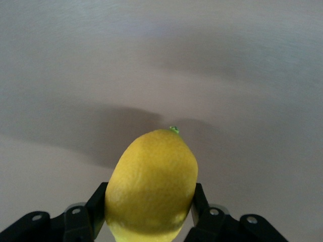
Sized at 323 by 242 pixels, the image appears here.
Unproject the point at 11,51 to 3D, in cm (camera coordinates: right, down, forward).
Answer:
(-12.7, -6.0, 16.3)

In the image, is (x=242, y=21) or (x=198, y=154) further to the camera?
(x=198, y=154)

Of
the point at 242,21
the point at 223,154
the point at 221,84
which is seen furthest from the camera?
the point at 223,154

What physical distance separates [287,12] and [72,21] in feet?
0.537

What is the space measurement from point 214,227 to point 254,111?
119 millimetres

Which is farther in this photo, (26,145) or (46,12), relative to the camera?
(26,145)

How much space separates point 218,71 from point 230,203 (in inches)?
6.15

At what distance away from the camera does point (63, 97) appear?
0.178m

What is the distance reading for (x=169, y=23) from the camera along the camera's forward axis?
15.0 centimetres

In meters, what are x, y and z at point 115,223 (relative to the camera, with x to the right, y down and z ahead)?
(-0.028, 0.059, 0.114)

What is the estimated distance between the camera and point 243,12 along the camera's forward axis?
145 millimetres

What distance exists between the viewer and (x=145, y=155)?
0.402ft

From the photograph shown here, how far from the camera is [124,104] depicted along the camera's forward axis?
0.587ft

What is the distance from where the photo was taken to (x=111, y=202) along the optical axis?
0.382 ft

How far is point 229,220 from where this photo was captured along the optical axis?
11.0 cm

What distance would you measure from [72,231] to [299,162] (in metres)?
0.214

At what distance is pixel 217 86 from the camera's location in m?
0.170
